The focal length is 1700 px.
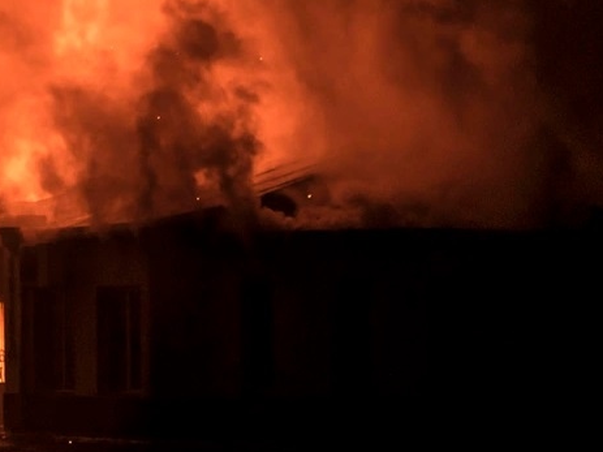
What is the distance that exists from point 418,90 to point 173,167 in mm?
4979

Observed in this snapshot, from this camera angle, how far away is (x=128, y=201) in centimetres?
2666

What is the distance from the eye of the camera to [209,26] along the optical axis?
28.0 m

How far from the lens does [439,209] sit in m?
25.4

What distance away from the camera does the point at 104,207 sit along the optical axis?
2686 centimetres

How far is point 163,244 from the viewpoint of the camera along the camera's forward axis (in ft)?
82.2

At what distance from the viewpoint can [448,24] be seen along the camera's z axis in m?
28.8

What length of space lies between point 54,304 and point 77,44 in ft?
18.9

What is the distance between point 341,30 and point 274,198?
16.7 feet

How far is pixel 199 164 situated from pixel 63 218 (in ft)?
8.53

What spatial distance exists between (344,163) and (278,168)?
1852mm

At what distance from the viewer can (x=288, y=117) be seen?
30.3 metres

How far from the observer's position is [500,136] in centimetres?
2883

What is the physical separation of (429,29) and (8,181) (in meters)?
7.75

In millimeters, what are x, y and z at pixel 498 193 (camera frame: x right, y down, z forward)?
(3051, -513, 26803)

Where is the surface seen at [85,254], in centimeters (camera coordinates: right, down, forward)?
(-335, 45, 2626)

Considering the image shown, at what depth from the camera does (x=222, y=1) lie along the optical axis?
31194 millimetres

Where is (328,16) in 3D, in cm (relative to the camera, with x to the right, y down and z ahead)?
(49, -375, 3045)
